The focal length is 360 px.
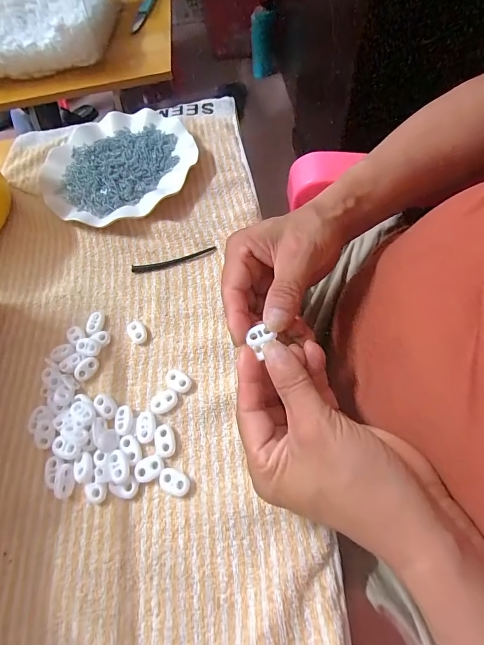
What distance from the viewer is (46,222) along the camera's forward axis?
1.301 feet

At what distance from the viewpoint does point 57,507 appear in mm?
281

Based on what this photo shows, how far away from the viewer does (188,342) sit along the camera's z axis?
1.054 ft

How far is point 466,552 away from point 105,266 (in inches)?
13.14

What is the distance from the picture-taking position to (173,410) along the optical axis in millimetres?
300

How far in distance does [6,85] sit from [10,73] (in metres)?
0.04

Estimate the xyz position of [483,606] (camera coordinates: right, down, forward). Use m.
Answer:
(0.105, 0.124, 0.201)

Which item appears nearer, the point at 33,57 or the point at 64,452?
the point at 64,452

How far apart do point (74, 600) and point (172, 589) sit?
0.217ft

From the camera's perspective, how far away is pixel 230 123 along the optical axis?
17.02 inches

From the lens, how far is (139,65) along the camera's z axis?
0.56 meters

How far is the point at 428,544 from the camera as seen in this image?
206 mm

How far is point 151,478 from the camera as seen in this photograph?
28.0 cm

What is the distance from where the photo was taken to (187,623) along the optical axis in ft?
0.83

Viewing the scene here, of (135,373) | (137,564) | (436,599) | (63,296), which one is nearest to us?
(436,599)

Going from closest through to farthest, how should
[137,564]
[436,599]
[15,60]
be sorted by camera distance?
[436,599], [137,564], [15,60]

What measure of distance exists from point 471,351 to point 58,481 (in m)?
0.29

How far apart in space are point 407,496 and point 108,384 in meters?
0.22

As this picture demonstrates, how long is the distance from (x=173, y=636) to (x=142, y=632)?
20mm

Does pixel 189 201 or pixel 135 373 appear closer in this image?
pixel 135 373

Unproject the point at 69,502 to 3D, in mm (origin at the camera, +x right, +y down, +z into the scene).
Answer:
(-130, 131, 281)

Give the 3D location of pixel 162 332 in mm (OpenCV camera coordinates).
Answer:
(-73, 7, 327)
